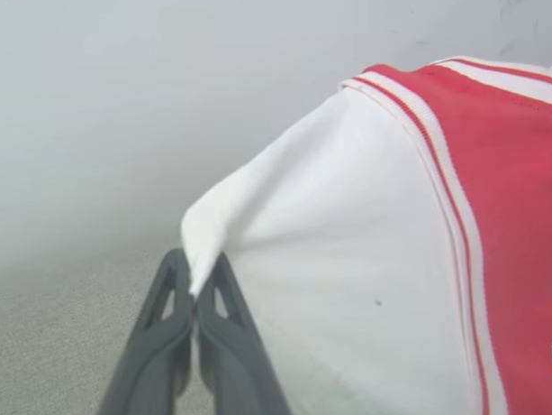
Q1. Work out how far the surface at <152, 256> is from the surface at <68, 93>.
1: 219 millimeters
2: 104 millimeters
A1. 1

Q2. I want to know how far the surface at <38, 216> is from the camera.
1: 2151 millimeters
2: 871 millimeters
3: 1369 millimeters
4: 554 millimeters
A2. 4

Q3. Is the separation between the surface at <21, 94> and the camera under 900 millimeters?
1: Yes
2: No
A3. 1

Q4. Of the surface at <263, 63> and the surface at <152, 256>, is the latter farther from the camera?
1: Yes
2: No
A4. 2

